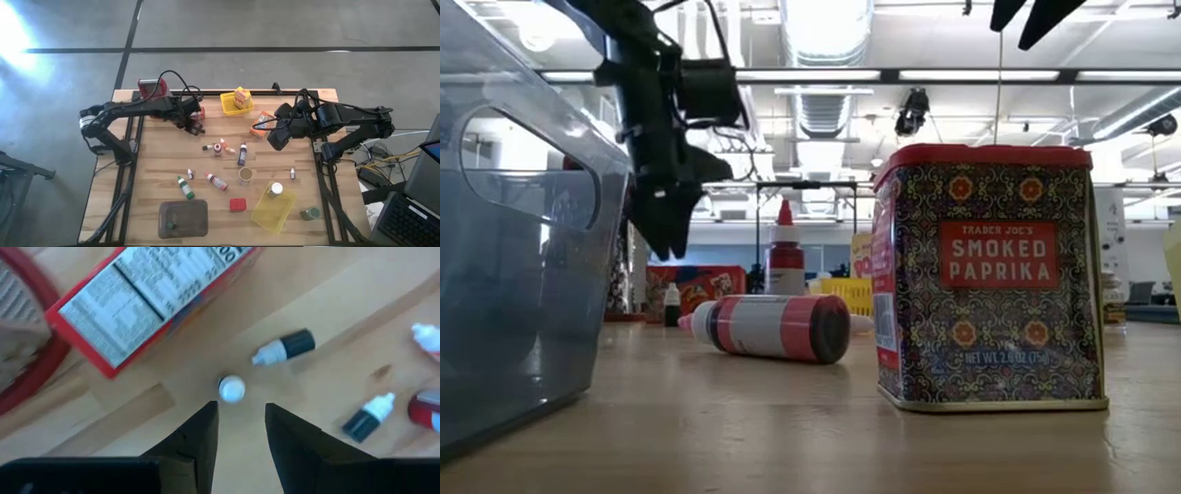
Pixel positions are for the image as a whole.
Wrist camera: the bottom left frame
<question>open gripper how much for the tiny white-capped bottle at (231, 388), in cm?</question>
<answer>The tiny white-capped bottle at (231, 388): about 1.9cm.</answer>
<question>Estimate depth: the tiny white-capped bottle at (231, 388). Report lengths in cm.</question>
<answer>Approximately 15.4cm.</answer>
<question>how far away is the tiny white-capped bottle at (231, 388) from the red box at (154, 294)
Report lengths in cm.</question>
<answer>Roughly 7.9cm.</answer>
<question>Tell me the distance between the camera and the red box at (154, 294). Report lengths in cm.</question>
<answer>About 10.1cm from the camera.</answer>
